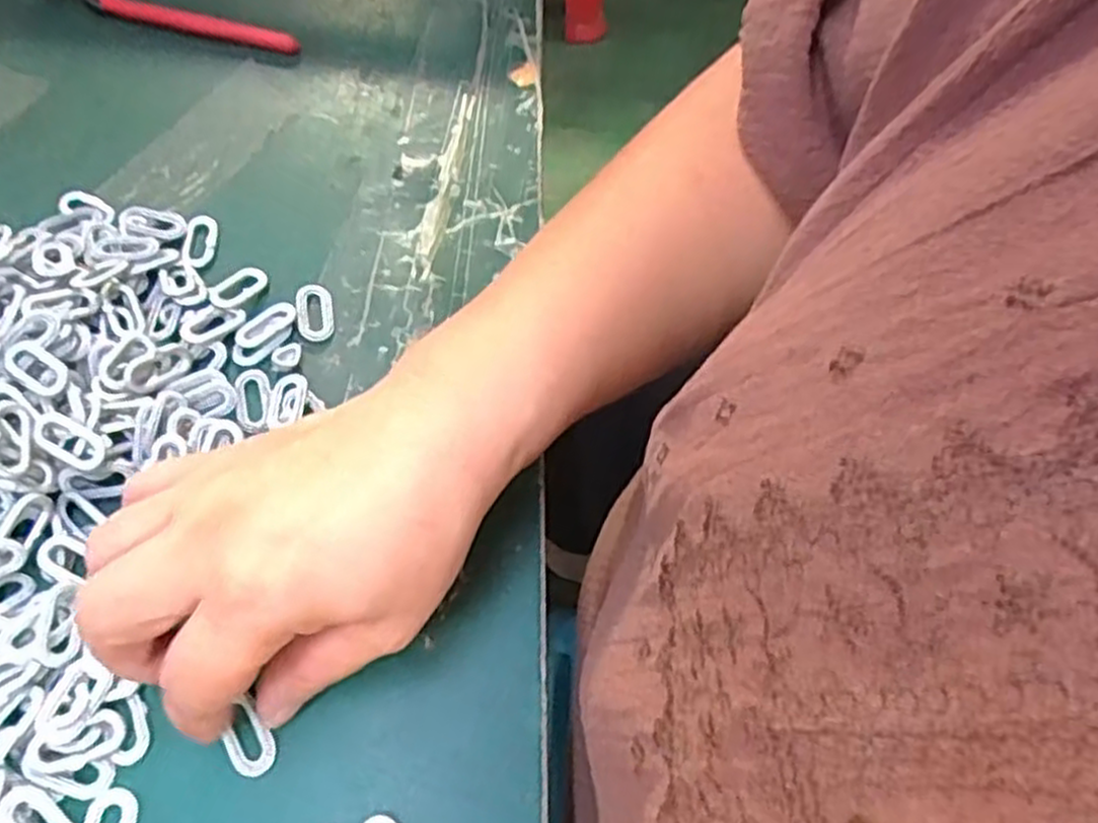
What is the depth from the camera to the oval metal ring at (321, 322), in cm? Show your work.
Edges: (312, 284), (317, 343)
True size parallel to the image plane: about 2.4 cm
Apparent size = sqrt((317 - 312)^2 + (343 - 284)^2) = 59 px
Focal length: about 810 px
Distance from the camera = focal length * true size / apparent size = 810 * 2.4 / 59 = 32.9 cm
